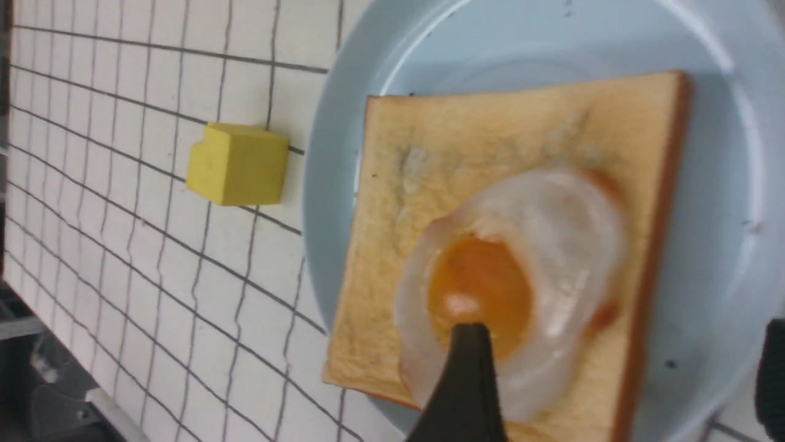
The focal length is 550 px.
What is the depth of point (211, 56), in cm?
33.2
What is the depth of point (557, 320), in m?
0.163
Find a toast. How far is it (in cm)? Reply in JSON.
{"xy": [448, 143], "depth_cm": 19.7}
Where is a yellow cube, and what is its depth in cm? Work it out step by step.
Location: (241, 154)
Opposite edges: (189, 158), (284, 173)
Size in the image = √((284 - 189)² + (173 - 158)²) = 96 px
Actual size ≈ 4.8 cm
Distance = focal length · actual size / size in the image = 550 · 4.8 / 96 = 27.5 cm
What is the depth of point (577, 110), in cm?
16.6
